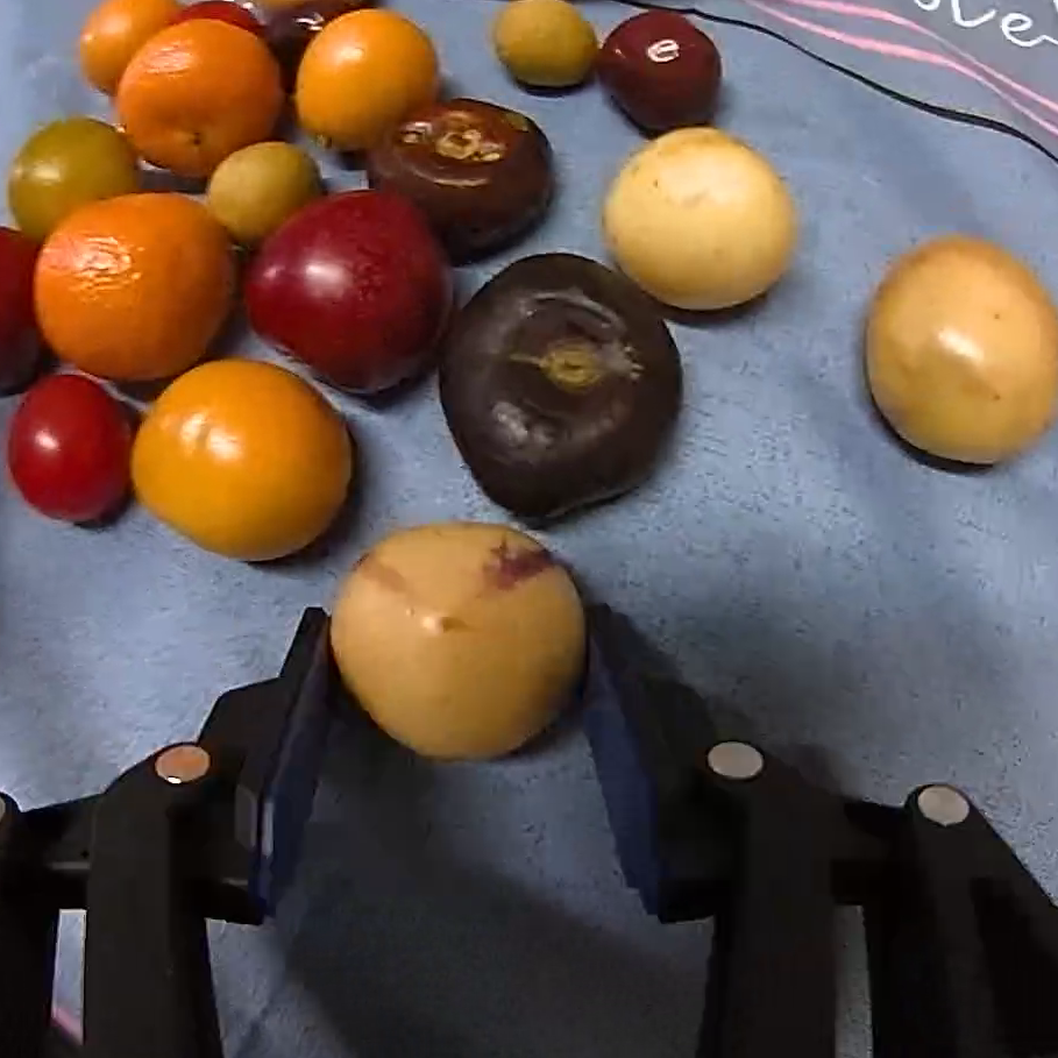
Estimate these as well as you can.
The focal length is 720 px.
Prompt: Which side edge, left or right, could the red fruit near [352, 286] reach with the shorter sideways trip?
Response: left

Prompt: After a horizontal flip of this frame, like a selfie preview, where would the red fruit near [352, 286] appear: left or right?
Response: right

